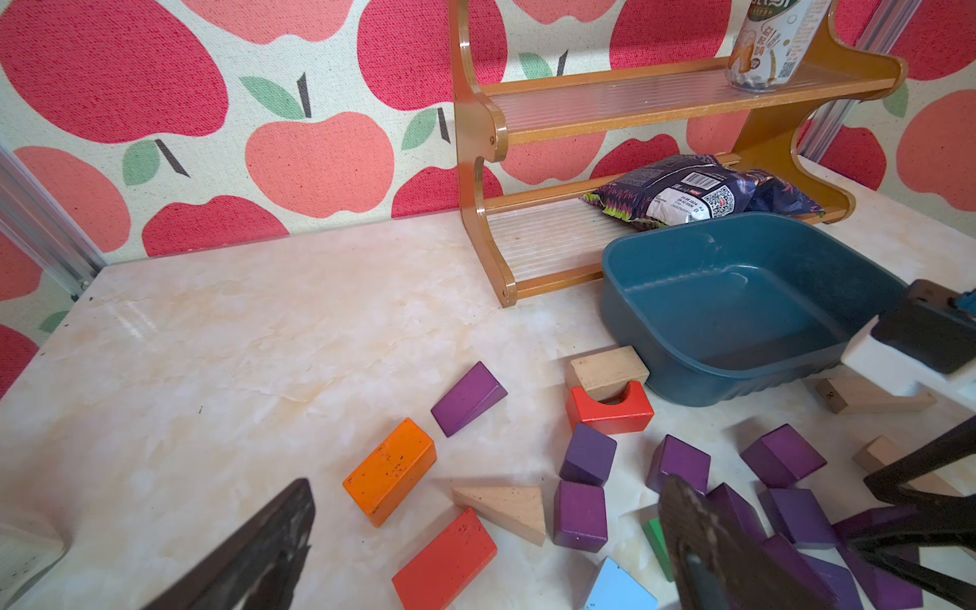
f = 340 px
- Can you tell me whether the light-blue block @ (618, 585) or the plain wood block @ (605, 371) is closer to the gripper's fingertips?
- The light-blue block
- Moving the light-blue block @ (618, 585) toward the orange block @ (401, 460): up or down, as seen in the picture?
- Up
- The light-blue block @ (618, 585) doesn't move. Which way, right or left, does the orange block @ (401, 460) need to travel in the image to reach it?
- Right
